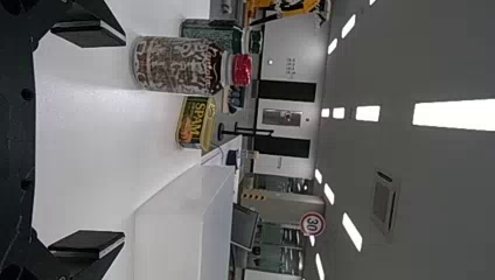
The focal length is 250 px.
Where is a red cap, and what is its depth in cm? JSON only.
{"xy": [243, 61], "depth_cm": 29.0}
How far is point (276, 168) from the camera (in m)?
7.885
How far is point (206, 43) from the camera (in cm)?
28.2
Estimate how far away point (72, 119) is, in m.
0.207
